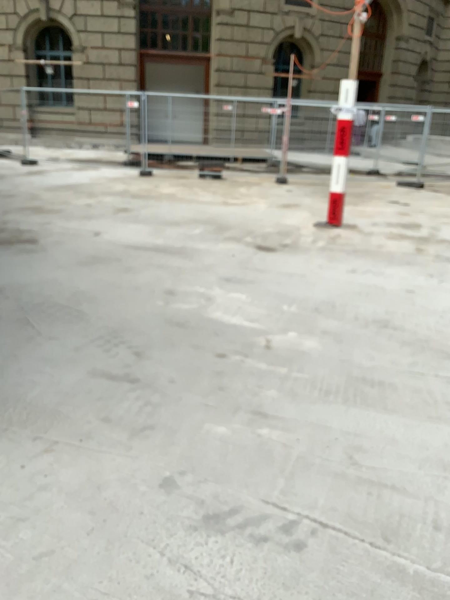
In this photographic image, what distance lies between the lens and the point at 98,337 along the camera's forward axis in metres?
3.38

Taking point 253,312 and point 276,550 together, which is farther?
point 253,312

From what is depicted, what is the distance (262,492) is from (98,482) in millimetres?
662

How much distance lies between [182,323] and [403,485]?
2000 millimetres

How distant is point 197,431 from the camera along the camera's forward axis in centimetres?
243

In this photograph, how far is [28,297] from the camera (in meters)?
3.98

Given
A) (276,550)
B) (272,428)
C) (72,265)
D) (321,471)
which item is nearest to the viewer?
(276,550)

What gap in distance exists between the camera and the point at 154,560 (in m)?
1.69

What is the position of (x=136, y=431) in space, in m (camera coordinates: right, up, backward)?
(-0.43, -0.63, -2.39)

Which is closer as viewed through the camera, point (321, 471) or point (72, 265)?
point (321, 471)

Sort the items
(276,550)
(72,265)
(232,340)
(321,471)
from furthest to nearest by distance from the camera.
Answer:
(72,265)
(232,340)
(321,471)
(276,550)

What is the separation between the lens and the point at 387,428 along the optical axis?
2525mm

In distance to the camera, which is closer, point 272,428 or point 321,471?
point 321,471

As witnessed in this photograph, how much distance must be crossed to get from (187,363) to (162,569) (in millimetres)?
1542

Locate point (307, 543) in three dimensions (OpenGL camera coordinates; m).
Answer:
(0.29, -0.88, -1.80)

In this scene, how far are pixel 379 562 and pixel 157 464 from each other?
95 centimetres

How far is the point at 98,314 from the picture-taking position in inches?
149

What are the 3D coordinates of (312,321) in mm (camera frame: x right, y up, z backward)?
(660, -176, -3883)

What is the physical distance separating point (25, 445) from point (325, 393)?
1572 mm

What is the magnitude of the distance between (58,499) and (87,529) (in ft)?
0.67

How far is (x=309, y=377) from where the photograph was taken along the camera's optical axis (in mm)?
3016

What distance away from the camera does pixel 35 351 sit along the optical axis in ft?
10.2

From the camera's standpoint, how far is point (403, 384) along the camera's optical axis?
2.99 metres
